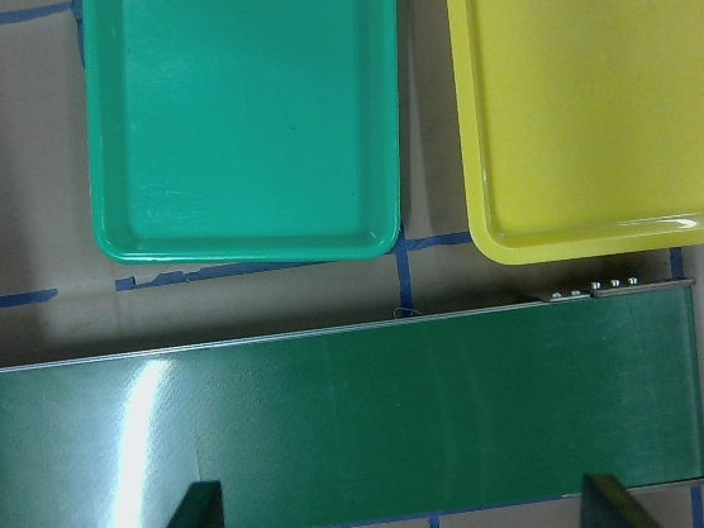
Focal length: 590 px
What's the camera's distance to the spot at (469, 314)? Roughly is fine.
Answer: 17 in
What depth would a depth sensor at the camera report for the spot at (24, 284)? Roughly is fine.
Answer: 20 in
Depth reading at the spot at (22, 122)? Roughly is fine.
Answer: 20 in
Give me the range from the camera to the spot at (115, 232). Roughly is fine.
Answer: 19 in
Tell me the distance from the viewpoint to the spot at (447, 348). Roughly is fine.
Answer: 17 in
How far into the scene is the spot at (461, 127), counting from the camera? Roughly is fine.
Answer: 19 in
